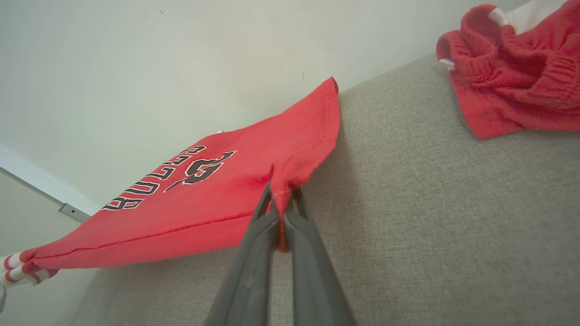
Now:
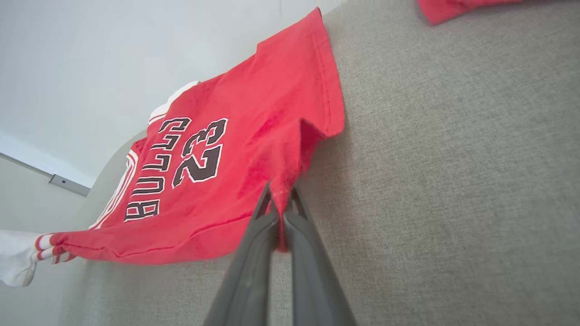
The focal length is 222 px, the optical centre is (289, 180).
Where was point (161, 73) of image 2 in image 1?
[185, 125]
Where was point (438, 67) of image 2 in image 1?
[492, 202]
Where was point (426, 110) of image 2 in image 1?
[480, 264]
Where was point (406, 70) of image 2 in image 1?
[450, 196]
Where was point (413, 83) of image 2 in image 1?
[460, 217]
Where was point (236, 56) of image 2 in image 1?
[258, 115]
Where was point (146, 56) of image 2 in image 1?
[172, 109]
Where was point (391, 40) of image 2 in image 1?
[428, 149]
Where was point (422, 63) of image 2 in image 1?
[469, 190]
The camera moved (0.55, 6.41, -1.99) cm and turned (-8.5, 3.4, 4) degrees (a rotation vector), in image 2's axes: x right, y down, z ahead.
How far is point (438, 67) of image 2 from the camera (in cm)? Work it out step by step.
In image 1: (492, 202)
Lens distortion: too large to triangulate
Estimated depth ≈ 15.0 cm
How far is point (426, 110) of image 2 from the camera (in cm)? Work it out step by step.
In image 1: (480, 264)
Lens distortion: too large to triangulate
Estimated depth ≈ 14.0 cm
